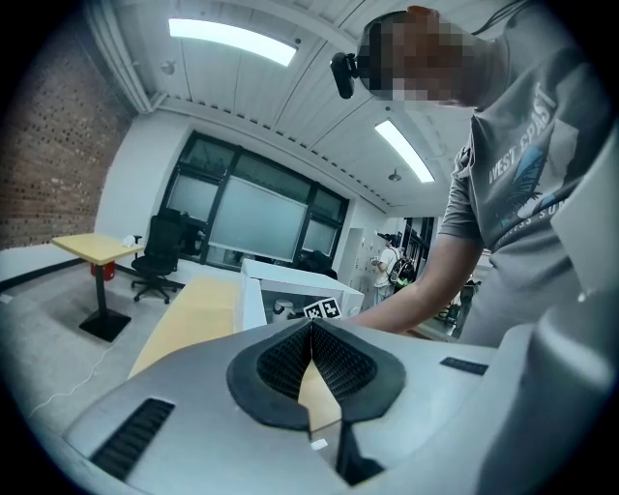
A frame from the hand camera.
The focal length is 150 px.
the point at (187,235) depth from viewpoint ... 7.1 ft
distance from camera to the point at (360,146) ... 7.5 ft
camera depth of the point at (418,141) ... 4.3 ft
